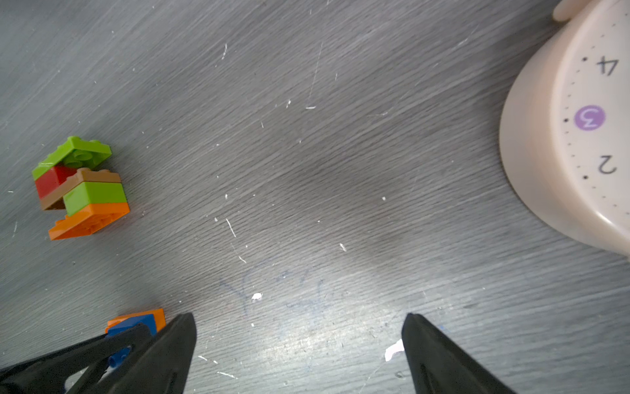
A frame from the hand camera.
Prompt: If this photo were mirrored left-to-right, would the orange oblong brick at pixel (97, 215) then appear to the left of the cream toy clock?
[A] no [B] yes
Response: [A] no

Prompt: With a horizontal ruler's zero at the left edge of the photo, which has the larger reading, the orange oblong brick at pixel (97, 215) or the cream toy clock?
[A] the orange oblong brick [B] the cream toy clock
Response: [B] the cream toy clock

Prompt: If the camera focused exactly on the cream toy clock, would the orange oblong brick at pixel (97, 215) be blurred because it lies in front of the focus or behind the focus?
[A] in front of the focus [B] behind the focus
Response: [B] behind the focus

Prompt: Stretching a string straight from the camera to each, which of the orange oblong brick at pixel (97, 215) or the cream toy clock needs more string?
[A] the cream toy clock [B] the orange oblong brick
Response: [B] the orange oblong brick

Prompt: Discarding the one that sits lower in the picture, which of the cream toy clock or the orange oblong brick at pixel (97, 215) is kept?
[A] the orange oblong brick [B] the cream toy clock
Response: [B] the cream toy clock

